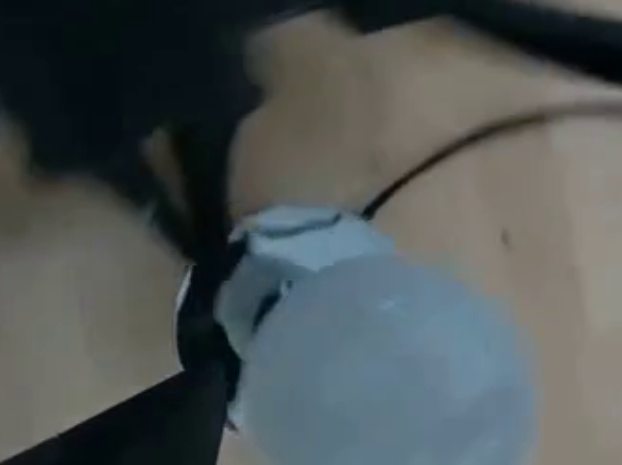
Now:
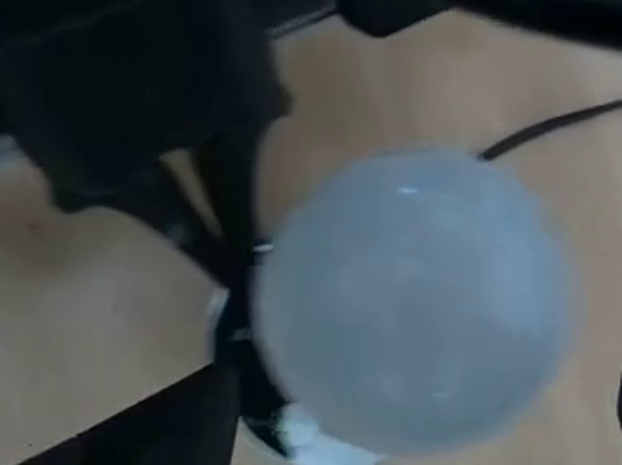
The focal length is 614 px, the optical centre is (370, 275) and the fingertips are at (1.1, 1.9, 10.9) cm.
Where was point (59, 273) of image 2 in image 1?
[22, 245]
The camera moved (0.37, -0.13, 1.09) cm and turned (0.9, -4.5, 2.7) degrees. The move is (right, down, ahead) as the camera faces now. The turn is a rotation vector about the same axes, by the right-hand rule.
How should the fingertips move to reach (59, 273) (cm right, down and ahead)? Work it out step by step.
Same point in image 1: (22, 245)
Lens distortion: small
With the camera's turn undone = (22, 245) rotated by (-0.9, 4.5, -2.7) degrees = (82, 270)
Parallax in x = 82 - 59 = 23 px
Pixels from centre = 82 - 370 = -288 px
Depth = (focal length × move right - pixels from centre × move ahead) / parallax = (614 × 0.37 - (-288) × 1.09) / 23 = (227.18 - (-313.92)) / 23 = 541.1 / 23 = 23.5 cm
Right of the camera = (x - centre x) × depth / focal length = (59 - 370) × 23.5 / 614 = -11.9 cm
Down from the camera = (y - centre y) × depth / focal length = (273 - 275) × 23.5 / 614 = -0.1 cm
Offset = (right, down, depth) - fingertips = (-11.9, -0.1, 23.5) - (1.1, 1.9, 10.9) = (-13.0, -2.0, 12.6) cm
Between the fingers? no
